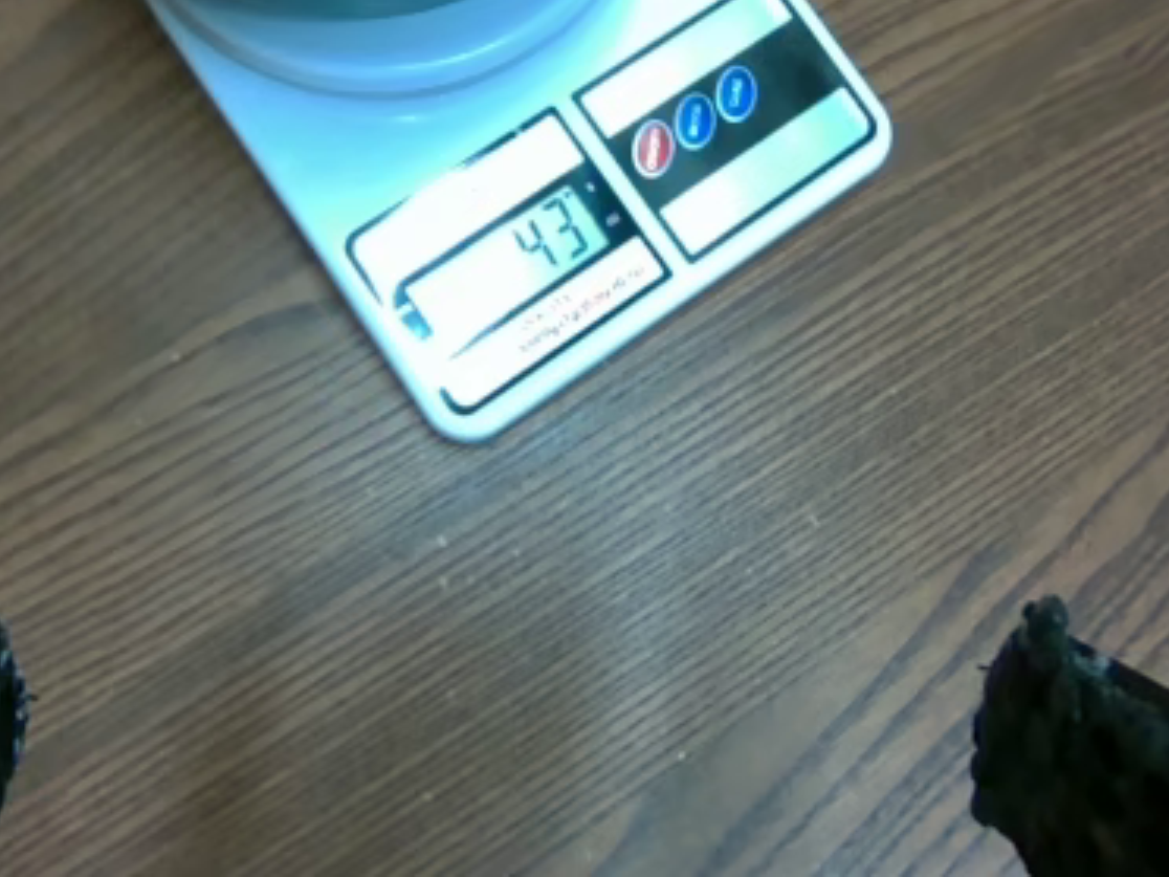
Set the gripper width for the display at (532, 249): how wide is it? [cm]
Approximately 2.0 cm.
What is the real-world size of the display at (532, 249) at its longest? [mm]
Approximately 53 mm.
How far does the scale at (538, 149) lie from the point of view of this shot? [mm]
Approximately 270 mm.
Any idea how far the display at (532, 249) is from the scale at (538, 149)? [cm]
Approximately 2.7 cm.
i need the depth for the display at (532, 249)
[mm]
Approximately 266 mm.
